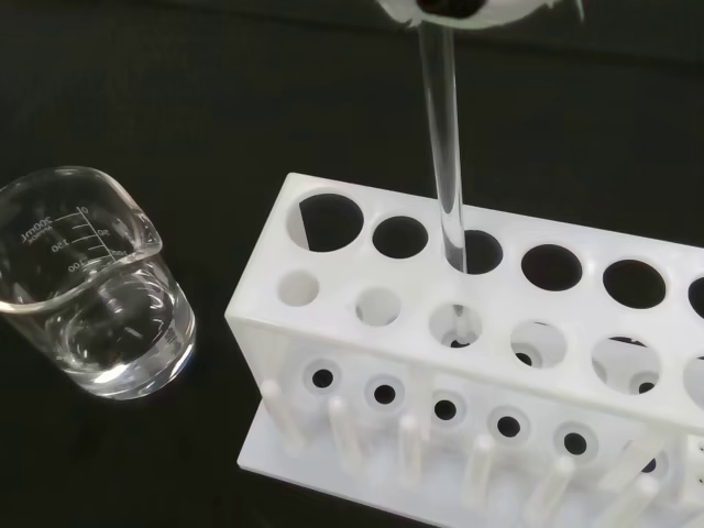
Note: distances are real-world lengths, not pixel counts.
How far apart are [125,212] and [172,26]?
250 mm

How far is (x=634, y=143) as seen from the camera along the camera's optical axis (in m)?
0.39

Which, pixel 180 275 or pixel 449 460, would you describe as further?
pixel 180 275

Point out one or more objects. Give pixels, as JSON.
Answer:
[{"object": "white test tube rack", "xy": [363, 363]}, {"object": "glass rod", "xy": [444, 153]}]

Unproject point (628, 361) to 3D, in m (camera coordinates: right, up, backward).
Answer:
(0.128, -0.045, -0.317)

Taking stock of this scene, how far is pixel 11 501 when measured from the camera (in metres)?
0.30

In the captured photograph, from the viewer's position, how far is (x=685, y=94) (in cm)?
40.8

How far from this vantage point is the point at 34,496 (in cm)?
30.4

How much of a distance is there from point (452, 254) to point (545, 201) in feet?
0.48

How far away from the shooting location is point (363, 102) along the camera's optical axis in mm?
424

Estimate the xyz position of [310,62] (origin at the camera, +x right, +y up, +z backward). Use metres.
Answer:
(-0.029, 0.135, -0.447)

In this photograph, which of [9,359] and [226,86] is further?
[226,86]

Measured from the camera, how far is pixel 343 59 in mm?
446

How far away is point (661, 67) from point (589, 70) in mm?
44

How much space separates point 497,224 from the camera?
0.26 metres

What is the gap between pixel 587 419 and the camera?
30.1 cm

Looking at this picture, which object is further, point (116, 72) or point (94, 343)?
point (116, 72)

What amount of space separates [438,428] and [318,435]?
5.5 cm
